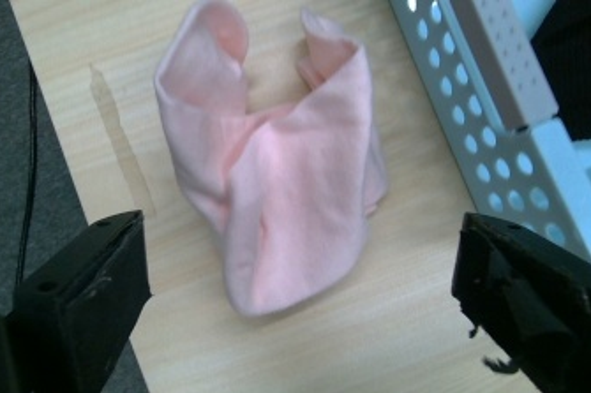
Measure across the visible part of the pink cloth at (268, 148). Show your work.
True span ≈ 9.4 cm
Edges: (174, 172), (371, 123)
Span in the image = √((371 − 174)² + (172 − 123)²) = 203 px
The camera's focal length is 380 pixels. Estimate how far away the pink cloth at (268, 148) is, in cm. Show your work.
Depth = focal length × true span ÷ span in the image = 380 × 9.4 ÷ 203 = 17.6 cm
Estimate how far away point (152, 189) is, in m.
0.206
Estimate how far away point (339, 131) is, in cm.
17.9
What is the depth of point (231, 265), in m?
0.189
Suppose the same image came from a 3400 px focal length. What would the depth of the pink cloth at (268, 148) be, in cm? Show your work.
Depth = focal length × true span ÷ span in the image = 3400 × 9.4 ÷ 203 = 157.4 cm
